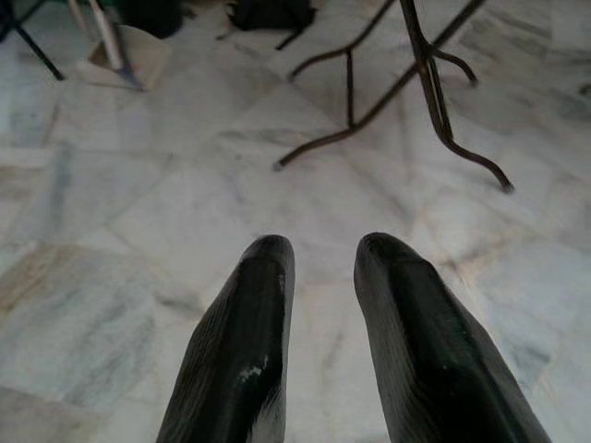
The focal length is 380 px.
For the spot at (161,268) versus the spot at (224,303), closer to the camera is the spot at (224,303).
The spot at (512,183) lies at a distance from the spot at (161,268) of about 38.3 inches.
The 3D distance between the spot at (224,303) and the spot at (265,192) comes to 38.0 inches.
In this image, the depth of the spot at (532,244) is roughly 37.1 inches.
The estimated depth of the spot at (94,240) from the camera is 37.1 inches.
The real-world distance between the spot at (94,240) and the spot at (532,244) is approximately 43.4 inches.
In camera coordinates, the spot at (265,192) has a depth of 40.3 inches.
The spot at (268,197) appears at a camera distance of 39.9 inches.
